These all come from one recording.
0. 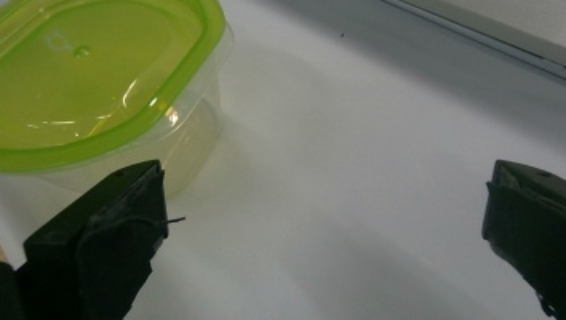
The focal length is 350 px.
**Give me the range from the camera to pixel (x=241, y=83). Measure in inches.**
7.7 inches.

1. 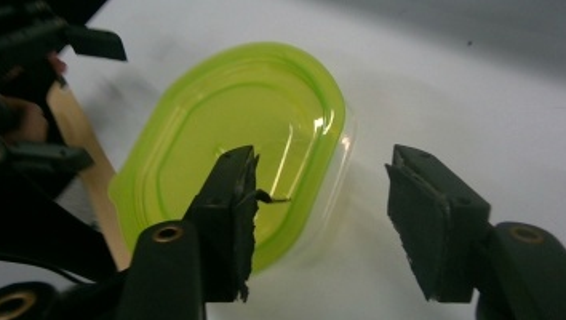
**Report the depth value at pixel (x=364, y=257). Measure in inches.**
6.3 inches.

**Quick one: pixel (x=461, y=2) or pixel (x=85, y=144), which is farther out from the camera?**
Pixel (x=85, y=144).

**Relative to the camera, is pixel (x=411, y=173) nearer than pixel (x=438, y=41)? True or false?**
True.

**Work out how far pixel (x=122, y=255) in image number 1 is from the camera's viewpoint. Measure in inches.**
9.4 inches.

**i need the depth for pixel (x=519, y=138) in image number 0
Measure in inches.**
6.2 inches.

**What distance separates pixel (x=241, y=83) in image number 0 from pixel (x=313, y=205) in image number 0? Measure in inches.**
3.3 inches.

